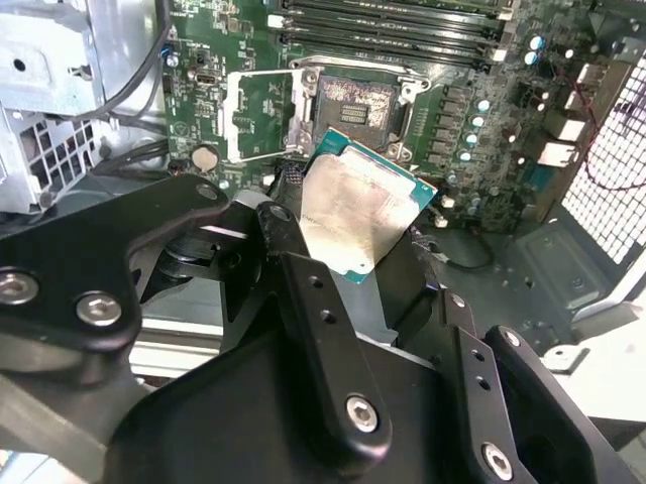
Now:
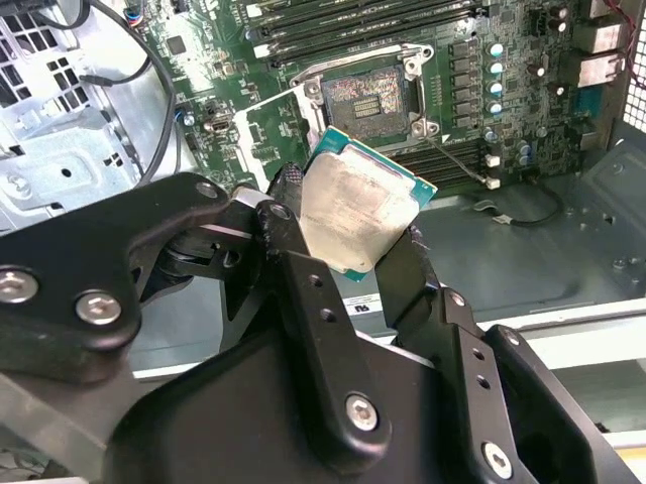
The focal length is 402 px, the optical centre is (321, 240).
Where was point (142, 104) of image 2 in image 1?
[124, 24]
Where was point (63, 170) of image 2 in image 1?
[15, 61]
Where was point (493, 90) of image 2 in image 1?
[468, 139]
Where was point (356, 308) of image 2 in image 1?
hidden
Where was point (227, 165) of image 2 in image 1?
[197, 122]
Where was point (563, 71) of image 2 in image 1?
[528, 144]
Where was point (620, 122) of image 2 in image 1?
[558, 204]
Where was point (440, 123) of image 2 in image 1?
[414, 153]
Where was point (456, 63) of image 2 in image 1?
[446, 103]
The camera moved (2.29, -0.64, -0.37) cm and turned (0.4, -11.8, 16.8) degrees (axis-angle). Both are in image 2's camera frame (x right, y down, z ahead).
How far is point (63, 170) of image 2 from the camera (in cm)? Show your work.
Same point in image 1: (15, 61)
Lens distortion: small
Without the rotation = (15, 61) rotated by (-0.4, 11.8, -16.8) degrees = (98, 159)
Disparity in x = 98 - 63 = 35 px
Pixels from centre = 98 - 321 = -223 px
Depth = (focal length * move right - pixels from centre * move ahead) / disparity = (402 * 2.29 - (-223) * (-0.37)) / 35 = (920.58 - 82.51) / 35 = 838.07 / 35 = 23.9 cm
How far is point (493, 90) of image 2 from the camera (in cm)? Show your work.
Same point in image 1: (468, 139)
Lens distortion: small
Without the rotation = (468, 139) rotated by (-0.4, 11.8, -16.8) degrees = (529, 78)
Disparity in x = 529 - 493 = 36 px
Pixels from centre = 529 - 321 = 208 px
Depth = (focal length * move right - pixels from centre * move ahead) / disparity = (402 * 2.29 - 208 * (-0.37)) / 36 = (920.58 - (-76.96)) / 36 = 997.54 / 36 = 27.7 cm
